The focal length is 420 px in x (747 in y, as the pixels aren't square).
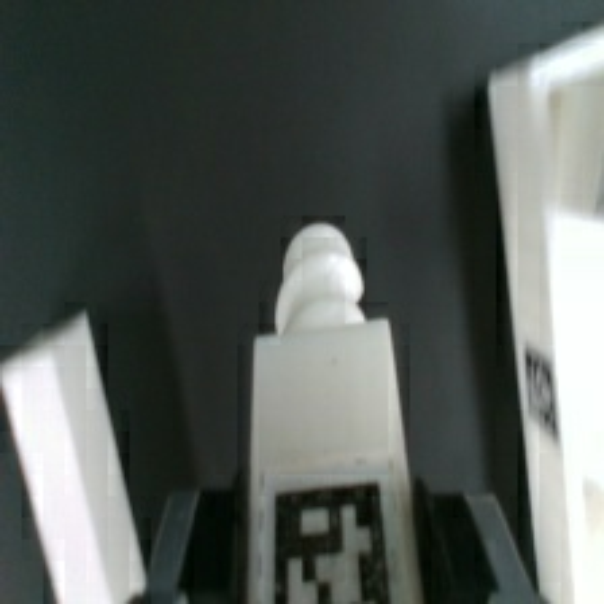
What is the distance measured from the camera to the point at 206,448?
197 mm

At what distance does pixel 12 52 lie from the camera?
0.575 feet

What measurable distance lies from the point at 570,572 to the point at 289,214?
150 millimetres

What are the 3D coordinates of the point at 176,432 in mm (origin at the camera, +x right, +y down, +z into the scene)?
(-60, 35, 196)

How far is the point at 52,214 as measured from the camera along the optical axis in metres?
0.182

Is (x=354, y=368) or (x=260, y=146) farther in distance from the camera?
(x=260, y=146)

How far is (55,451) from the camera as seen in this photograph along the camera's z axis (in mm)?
168

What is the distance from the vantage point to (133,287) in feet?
0.615

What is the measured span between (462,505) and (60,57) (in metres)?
0.180

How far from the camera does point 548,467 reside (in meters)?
0.189

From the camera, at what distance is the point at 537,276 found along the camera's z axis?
0.175 m

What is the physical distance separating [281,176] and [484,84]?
0.091m

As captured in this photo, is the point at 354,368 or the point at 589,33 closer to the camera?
the point at 354,368

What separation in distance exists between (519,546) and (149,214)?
198 millimetres

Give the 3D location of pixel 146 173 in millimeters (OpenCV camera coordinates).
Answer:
(-68, -30, 183)

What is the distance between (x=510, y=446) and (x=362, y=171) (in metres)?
0.104

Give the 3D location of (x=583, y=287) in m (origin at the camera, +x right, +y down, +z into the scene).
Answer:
(0.128, -0.003, 0.198)

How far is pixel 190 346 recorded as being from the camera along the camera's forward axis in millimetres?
192

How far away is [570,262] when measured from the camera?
19.6cm

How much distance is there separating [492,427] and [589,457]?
0.162ft

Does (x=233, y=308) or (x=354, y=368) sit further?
(x=233, y=308)
